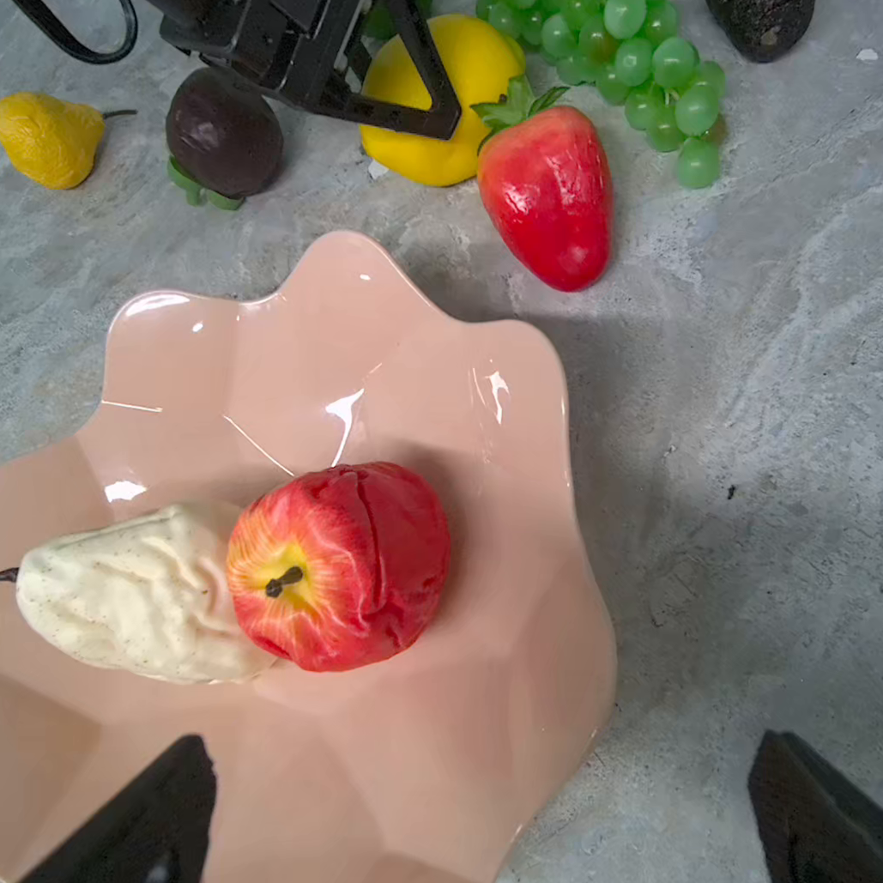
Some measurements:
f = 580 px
To drag the yellow lemon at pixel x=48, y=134 toward the centre of the photo, which way should it be pulled, right or left?
(A) left
(B) right
Answer: B
To avoid crossing, the arm entering from the image's left edge should take which object, the yellow lemon or the strawberry at pixel x=546, y=177?
(A) the strawberry
(B) the yellow lemon
Answer: B
If the camera fired its flash, would the yellow lemon catch more of that light than the strawberry at pixel x=546, y=177?
(A) no
(B) yes
Answer: A
If the two were slid sideways, each keeping its distance from the camera, until they overlapped in the picture, which of the yellow lemon or the red apple would be on top?
(A) the yellow lemon
(B) the red apple
Answer: B
If a zoomed-in crop is centered on the strawberry at pixel x=546, y=177 and I want it on the red apple instead, which way do I slide the crop, left or right?
(A) left
(B) right
Answer: A
